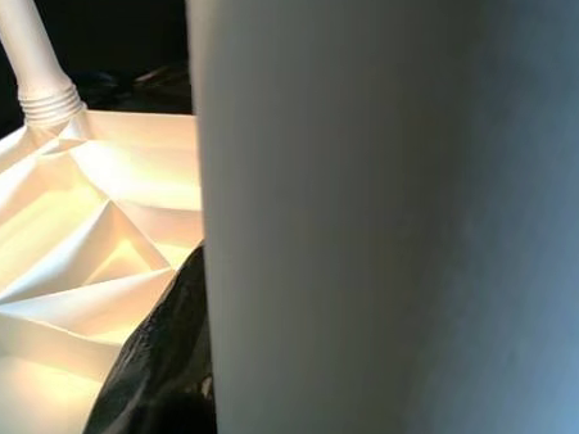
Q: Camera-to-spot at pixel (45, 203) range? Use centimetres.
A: 38.1 cm
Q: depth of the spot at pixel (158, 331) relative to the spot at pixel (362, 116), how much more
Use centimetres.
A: 2.1 cm
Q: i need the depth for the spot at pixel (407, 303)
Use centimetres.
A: 5.6 cm
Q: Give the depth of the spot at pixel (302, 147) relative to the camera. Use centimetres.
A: 5.3 cm
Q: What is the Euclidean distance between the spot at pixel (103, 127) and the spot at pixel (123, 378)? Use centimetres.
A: 39.8 cm
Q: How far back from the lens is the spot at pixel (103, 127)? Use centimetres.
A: 43.1 cm
